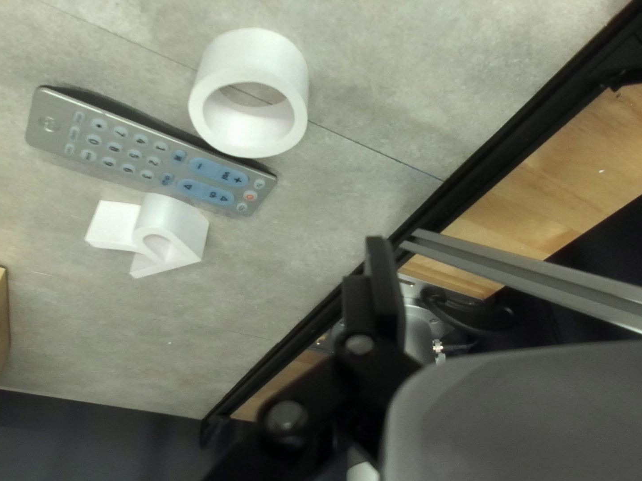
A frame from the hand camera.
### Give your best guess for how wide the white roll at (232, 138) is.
Somewhere near 62 mm.

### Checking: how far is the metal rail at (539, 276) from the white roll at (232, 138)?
199 mm or so.

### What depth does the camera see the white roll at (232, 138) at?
Close to 288 mm.

